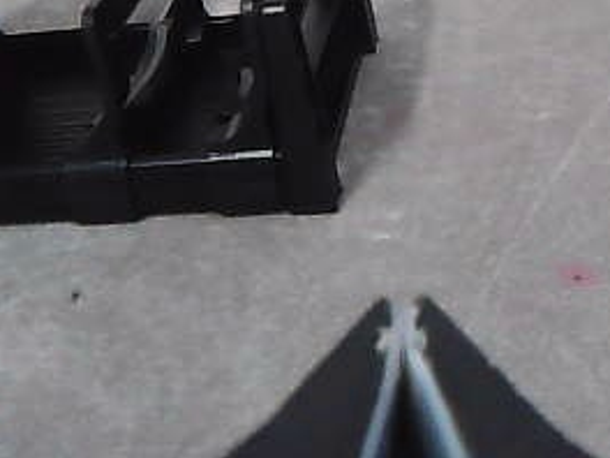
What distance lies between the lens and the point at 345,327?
30.8 cm

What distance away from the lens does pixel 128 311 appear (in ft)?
1.09

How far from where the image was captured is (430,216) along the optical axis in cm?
33.8

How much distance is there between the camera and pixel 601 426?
10.26 inches

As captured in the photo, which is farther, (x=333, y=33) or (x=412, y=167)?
(x=333, y=33)

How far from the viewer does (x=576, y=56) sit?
393 mm

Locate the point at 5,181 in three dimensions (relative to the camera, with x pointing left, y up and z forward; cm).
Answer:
(10.3, 1.7, 37.4)

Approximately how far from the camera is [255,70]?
0.33m

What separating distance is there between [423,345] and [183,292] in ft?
0.74

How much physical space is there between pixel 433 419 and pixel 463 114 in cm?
28.9

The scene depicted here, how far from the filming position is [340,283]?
0.32 metres

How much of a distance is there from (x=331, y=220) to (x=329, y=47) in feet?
0.24

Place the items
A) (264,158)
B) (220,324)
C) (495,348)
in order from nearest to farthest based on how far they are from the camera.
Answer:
(495,348) → (220,324) → (264,158)

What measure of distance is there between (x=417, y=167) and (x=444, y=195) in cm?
2.0

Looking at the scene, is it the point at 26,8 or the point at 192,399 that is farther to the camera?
the point at 26,8

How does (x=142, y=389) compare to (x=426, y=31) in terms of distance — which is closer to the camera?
(x=142, y=389)

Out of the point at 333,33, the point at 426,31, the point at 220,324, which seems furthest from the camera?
the point at 426,31

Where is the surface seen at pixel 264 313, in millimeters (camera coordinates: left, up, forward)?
(12, -25, 320)

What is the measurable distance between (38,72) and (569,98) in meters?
0.23

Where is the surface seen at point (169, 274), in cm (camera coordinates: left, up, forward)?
(4.3, -1.4, 34.4)

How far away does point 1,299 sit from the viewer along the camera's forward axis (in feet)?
1.16

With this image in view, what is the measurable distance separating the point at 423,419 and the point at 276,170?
0.25 metres

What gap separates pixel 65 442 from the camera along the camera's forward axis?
29.8 centimetres
